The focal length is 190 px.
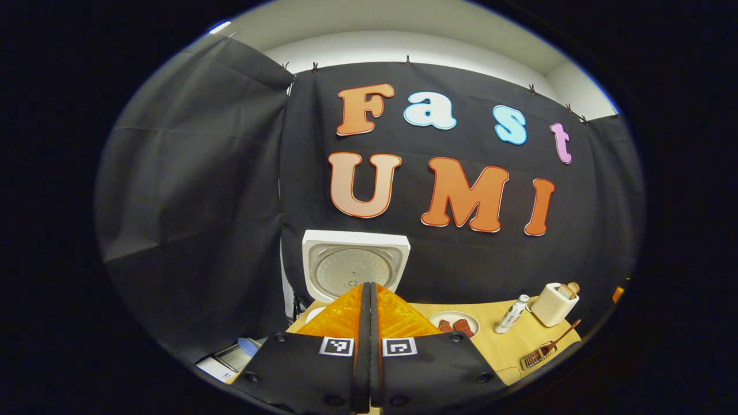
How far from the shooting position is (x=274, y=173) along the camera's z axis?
0.826 meters

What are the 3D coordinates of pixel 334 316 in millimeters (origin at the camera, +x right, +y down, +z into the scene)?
(-22, 74, 96)

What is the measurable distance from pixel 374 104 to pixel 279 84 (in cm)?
57.2

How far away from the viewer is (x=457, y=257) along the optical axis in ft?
2.265

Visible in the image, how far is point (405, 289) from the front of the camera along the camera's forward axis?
2.499 feet

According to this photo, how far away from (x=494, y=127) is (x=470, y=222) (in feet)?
1.635

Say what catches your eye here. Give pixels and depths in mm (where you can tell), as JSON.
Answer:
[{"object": "spoon", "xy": [557, 340]}, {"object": "bottle", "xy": [510, 314]}, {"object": "plate", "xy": [455, 324], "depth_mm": 508}, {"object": "lid", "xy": [356, 265]}, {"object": "toaster", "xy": [553, 304]}]

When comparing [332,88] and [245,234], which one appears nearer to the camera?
[245,234]

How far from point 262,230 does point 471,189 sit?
935mm

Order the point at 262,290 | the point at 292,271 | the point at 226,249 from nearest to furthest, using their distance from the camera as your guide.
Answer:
the point at 226,249
the point at 262,290
the point at 292,271

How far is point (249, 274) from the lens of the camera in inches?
26.07

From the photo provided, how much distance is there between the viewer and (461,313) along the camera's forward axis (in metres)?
0.566

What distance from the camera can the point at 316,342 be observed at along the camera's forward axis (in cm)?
6.0

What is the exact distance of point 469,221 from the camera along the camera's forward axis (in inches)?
26.21

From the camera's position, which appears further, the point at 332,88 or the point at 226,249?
the point at 332,88

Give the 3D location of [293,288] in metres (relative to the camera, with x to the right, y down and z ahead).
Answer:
(-0.463, 0.536, 0.958)

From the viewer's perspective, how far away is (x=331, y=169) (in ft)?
2.709

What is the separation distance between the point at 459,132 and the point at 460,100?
7.85 inches
